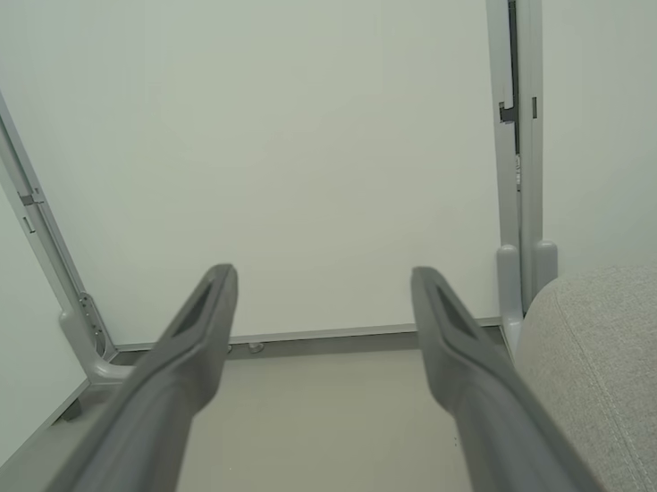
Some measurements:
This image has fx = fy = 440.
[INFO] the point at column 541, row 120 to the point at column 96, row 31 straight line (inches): 32.9
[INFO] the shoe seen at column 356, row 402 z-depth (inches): No shoe visible
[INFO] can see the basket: No
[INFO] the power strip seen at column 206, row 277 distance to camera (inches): Not visible
